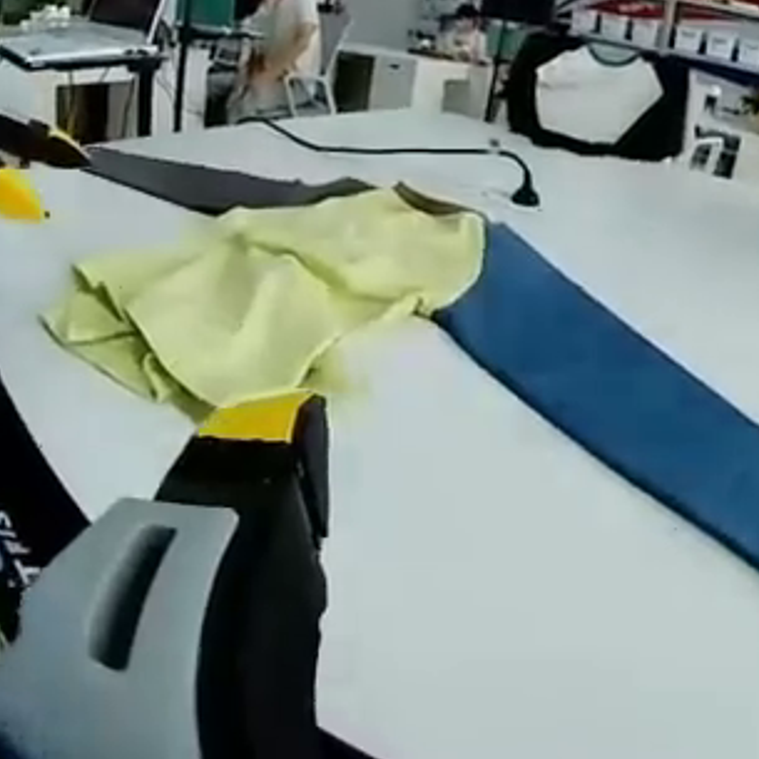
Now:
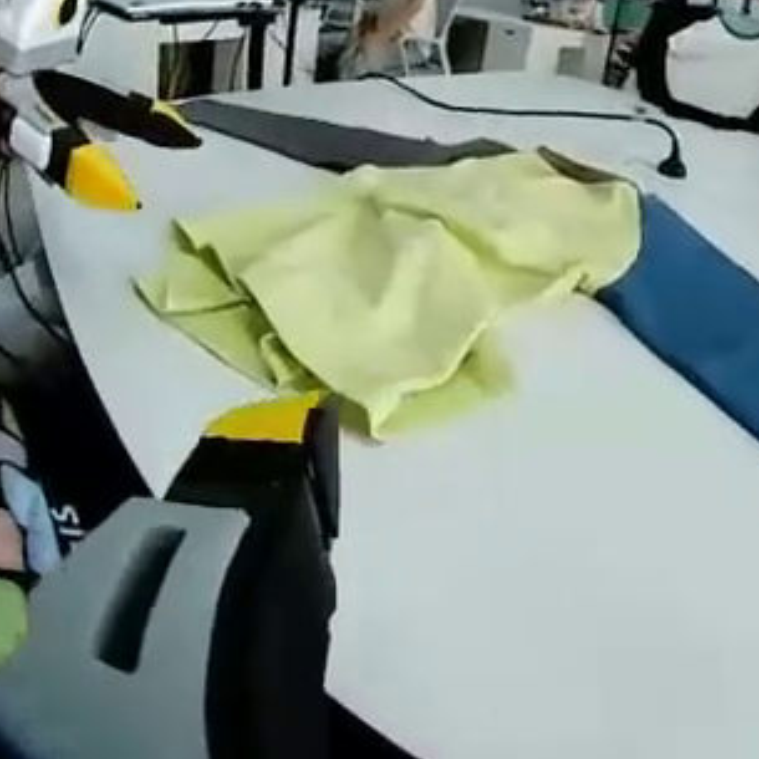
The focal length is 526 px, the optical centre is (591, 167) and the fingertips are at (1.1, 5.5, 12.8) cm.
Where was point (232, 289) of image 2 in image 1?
[121, 321]
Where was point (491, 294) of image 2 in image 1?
[337, 319]
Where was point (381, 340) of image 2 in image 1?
[239, 359]
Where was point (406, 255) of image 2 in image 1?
[262, 287]
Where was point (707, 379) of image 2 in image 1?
[534, 391]
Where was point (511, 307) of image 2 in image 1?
[353, 330]
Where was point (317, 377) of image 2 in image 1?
[189, 391]
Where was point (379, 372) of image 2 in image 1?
[238, 386]
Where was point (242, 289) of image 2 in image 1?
[129, 321]
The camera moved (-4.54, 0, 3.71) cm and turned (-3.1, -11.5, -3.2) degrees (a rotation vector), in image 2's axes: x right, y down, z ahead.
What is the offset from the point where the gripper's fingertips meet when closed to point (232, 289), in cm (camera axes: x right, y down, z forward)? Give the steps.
Same point in image 1: (121, 321)
Lens distortion: too large to triangulate
Estimated depth ≈ 23.2 cm
Right of the camera ≈ -19.6 cm
Down from the camera ≈ 6.7 cm
From the fingertips = (right, down, depth) − fingertips = (-19.6, 6.7, 23.2) − (1.1, 5.5, 12.8) = (-20.7, 1.2, 10.4) cm
Between the fingers? no
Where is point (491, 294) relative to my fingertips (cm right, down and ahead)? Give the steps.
Same point in image 1: (337, 319)
Lens distortion: too large to triangulate
Estimated depth ≈ 28.3 cm
Right of the camera ≈ -5.6 cm
Down from the camera ≈ 7.1 cm
From the fingertips = (right, down, depth) − fingertips = (-5.6, 7.1, 28.3) − (1.1, 5.5, 12.8) = (-6.7, 1.6, 15.5) cm
Between the fingers? no
